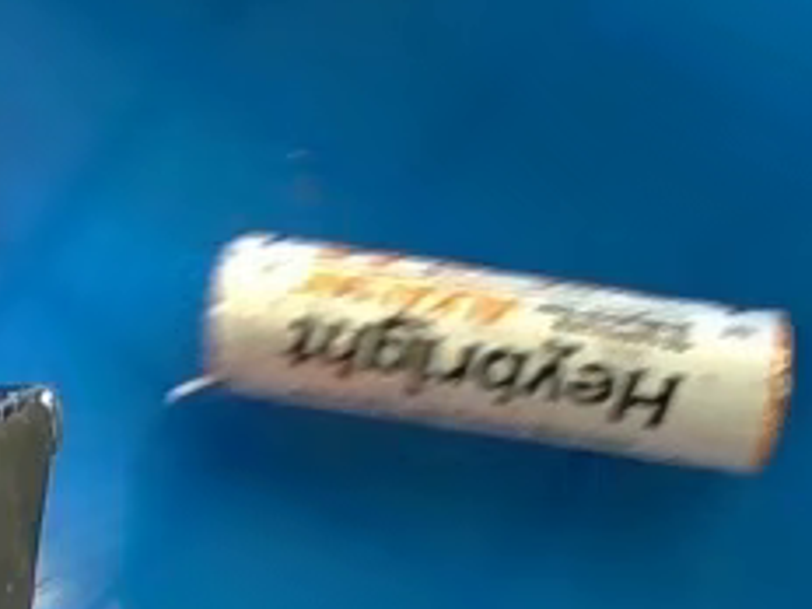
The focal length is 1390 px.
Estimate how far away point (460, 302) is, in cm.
11.5
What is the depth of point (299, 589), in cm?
12.2
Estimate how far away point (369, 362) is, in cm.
11.5
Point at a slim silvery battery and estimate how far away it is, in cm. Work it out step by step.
Location: (491, 351)
Edges: (204, 315), (787, 391)
Span in the image = √((787 - 204)² + (391 - 315)²) = 588 px
Physical span ≈ 4.9 cm
Distance = focal length · physical span / span in the image = 1390 · 4.9 / 588 = 11.6 cm
